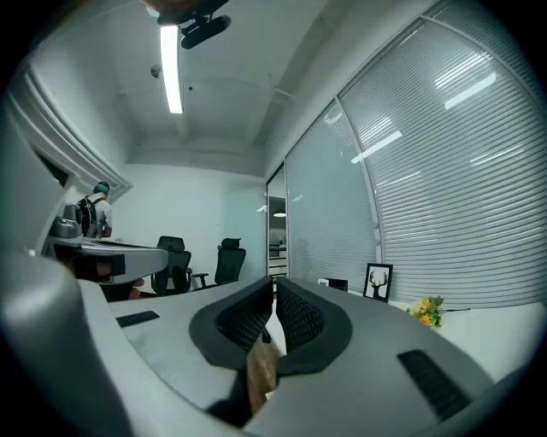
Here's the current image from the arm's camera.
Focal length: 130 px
distant one of the surface at (207, 192), the surface at (238, 160): surface at (238, 160)
depth gap the surface at (232, 235) vs the surface at (381, 182) (m): 1.60
camera depth of the surface at (234, 176) (m): 2.42
